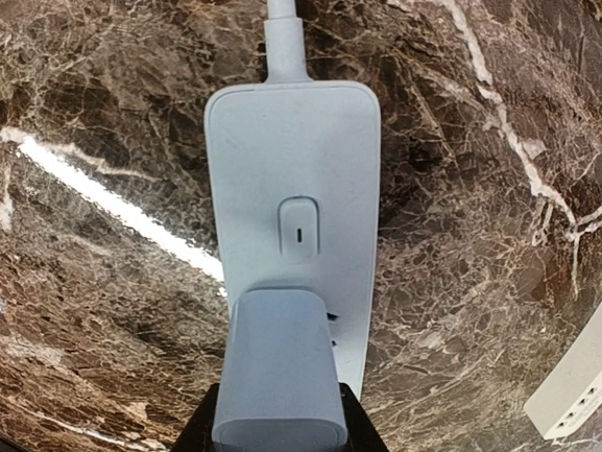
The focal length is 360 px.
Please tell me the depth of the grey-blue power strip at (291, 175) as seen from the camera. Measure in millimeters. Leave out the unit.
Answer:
88
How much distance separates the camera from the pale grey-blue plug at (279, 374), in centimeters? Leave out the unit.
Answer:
7.1
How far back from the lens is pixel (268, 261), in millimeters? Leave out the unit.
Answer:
97
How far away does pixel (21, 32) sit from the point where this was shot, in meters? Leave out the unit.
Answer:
0.084
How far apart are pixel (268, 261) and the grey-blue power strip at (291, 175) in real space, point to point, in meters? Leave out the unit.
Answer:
0.025
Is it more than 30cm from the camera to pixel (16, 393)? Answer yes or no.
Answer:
No.
